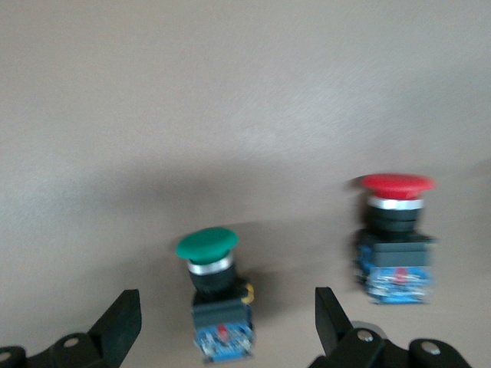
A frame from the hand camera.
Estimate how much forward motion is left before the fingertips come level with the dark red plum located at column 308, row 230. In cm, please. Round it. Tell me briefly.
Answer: I can't see the dark red plum here.
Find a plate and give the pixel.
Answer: I don't see the plate anywhere in the frame.
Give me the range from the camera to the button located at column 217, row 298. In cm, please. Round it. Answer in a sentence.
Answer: Seen from the camera, the button located at column 217, row 298 lies at a depth of 17 centimeters.
